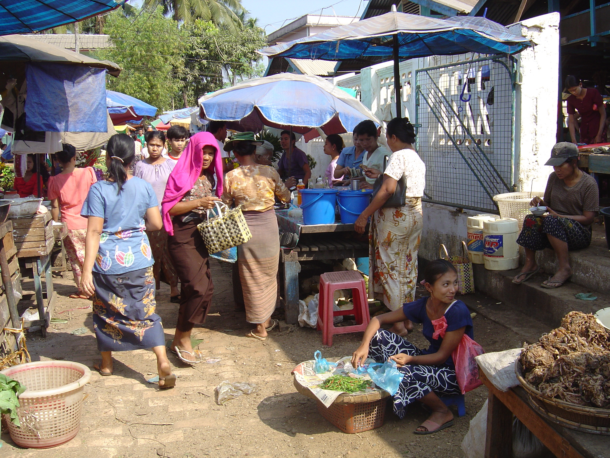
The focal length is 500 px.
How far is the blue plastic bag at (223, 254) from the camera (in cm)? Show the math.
Edge pixels: (209, 256), (237, 248)
Physical size: about 26.9 cm
Size in pixels = sqrt((237 - 209)^2 + (256 - 248)^2) = 29 px
Depth = focal length * physical size / size in pixels = 500 * 26.9 / 29 = 463.8 cm
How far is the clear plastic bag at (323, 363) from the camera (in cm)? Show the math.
Edge pixels: (318, 349), (318, 373)
Physical size: about 16.2 cm
Size in pixels = 373 - 349 = 24 px
Depth = focal length * physical size / size in pixels = 500 * 16.2 / 24 = 337.5 cm
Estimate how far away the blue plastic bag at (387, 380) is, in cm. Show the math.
Edge pixels: (367, 367), (398, 389)
Physical size: about 23.3 cm
Size in pixels = sqrt((398 - 367)^2 + (389 - 367)^2) = 38 px
Depth = focal length * physical size / size in pixels = 500 * 23.3 / 38 = 306.6 cm
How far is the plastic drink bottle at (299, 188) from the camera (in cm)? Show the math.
Edge pixels: (302, 179), (298, 206)
Physical size: about 36.9 cm
Size in pixels = sqrt((302 - 298)^2 + (206 - 179)^2) = 27 px
Depth = focal length * physical size / size in pixels = 500 * 36.9 / 27 = 683.3 cm
